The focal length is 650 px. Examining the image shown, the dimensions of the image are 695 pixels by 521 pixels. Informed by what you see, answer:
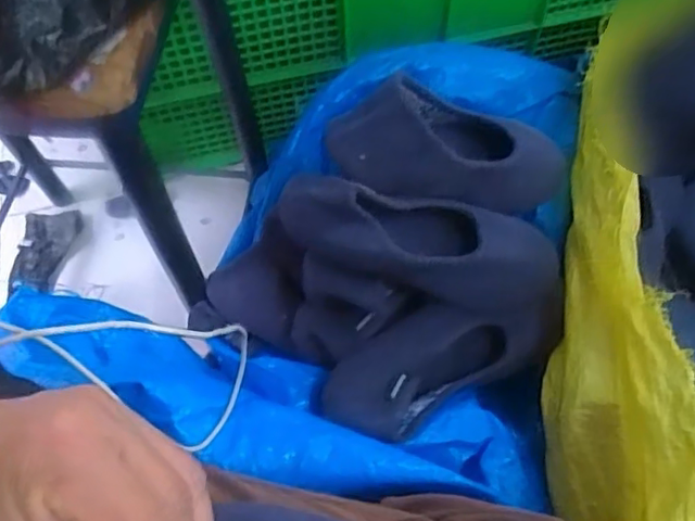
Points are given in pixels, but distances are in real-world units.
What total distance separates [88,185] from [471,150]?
626 millimetres

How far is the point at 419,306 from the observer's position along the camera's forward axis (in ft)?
1.900

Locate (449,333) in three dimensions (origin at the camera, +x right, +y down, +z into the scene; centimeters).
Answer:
(8.9, 6.4, 56.9)

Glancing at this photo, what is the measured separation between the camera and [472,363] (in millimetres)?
575

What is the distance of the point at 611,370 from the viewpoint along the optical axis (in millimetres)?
502

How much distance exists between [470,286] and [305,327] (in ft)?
0.487

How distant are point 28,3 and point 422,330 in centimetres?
38.1

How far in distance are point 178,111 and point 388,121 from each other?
0.518 m

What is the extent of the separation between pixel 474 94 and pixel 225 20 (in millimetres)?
287

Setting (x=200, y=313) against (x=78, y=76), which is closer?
(x=78, y=76)

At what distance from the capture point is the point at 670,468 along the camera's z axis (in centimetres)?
41.6

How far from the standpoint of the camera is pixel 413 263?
524 millimetres

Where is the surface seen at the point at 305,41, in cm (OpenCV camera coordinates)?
(-5.6, -29.3, 86.4)

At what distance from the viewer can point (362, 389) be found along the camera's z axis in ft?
1.776

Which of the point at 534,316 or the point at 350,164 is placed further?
the point at 534,316

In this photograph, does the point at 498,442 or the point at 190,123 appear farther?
the point at 190,123

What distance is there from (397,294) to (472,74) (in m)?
0.300

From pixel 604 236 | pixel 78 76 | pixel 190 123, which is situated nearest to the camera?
pixel 78 76

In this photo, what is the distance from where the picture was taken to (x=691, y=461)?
1.331 feet

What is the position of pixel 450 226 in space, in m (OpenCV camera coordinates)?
(0.090, -0.030, 0.567)

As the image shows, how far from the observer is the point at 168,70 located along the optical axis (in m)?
0.854

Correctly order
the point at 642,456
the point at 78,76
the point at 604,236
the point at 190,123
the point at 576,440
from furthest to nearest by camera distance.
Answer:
1. the point at 190,123
2. the point at 604,236
3. the point at 576,440
4. the point at 642,456
5. the point at 78,76

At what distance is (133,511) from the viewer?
0.208 m
